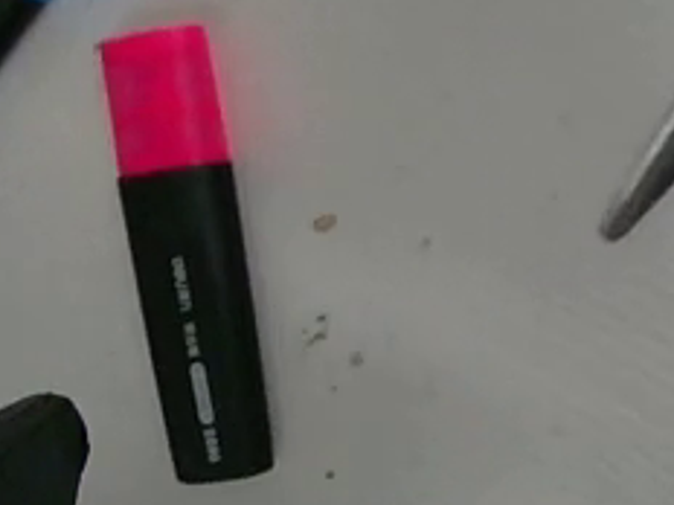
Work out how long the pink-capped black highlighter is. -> 10.3 cm
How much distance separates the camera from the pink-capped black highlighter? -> 25.8 cm
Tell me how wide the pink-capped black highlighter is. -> 2.5 cm
